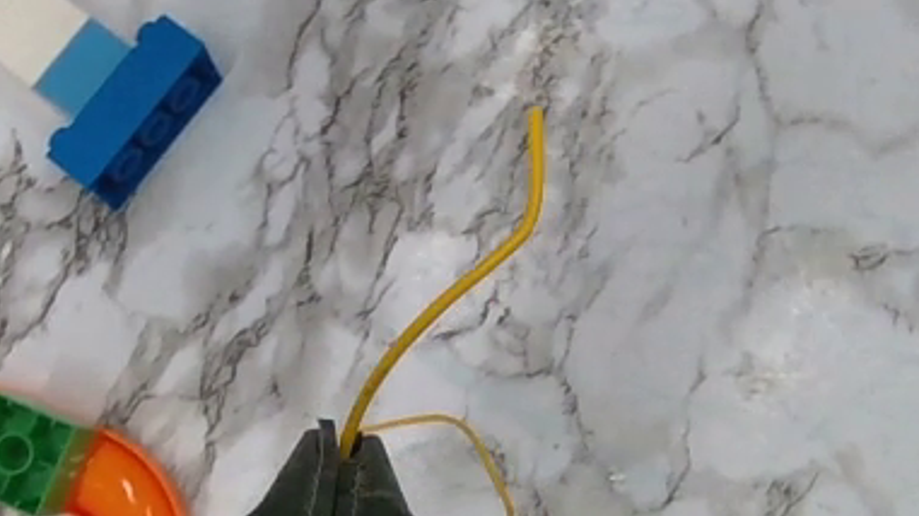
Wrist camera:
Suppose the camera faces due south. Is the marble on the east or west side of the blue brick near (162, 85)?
west
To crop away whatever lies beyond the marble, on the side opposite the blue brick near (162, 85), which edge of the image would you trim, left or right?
right
